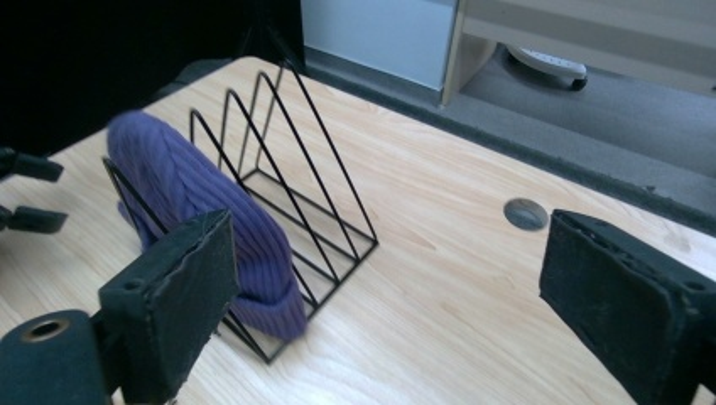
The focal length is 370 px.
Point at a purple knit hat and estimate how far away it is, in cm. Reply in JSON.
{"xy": [179, 183], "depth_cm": 22.2}
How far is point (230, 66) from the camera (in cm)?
64.7
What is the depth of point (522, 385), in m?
0.30
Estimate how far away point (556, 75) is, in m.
1.71
